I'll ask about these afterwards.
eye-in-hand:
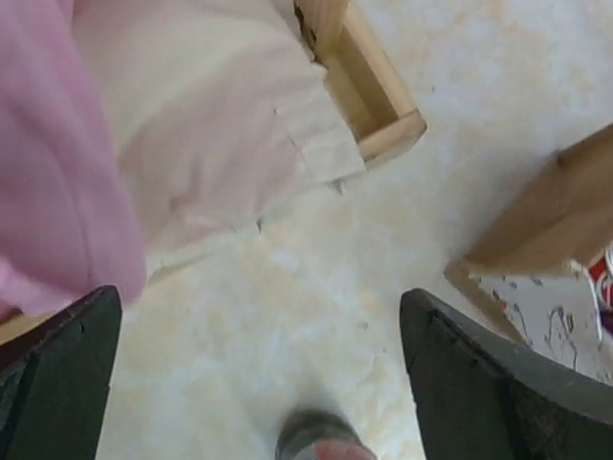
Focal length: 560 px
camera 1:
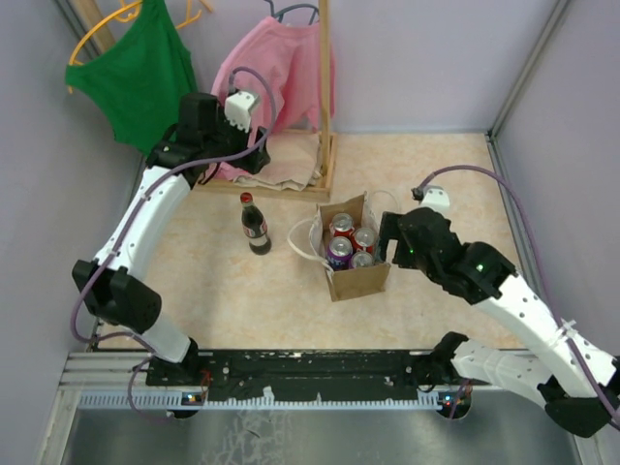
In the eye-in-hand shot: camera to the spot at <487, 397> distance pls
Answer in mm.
93
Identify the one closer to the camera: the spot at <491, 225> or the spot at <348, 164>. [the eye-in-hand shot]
spot at <348, 164>
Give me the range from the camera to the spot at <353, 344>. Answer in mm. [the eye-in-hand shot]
426
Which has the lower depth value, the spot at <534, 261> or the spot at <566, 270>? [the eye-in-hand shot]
spot at <566, 270>
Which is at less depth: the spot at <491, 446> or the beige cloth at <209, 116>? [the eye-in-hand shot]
spot at <491, 446>
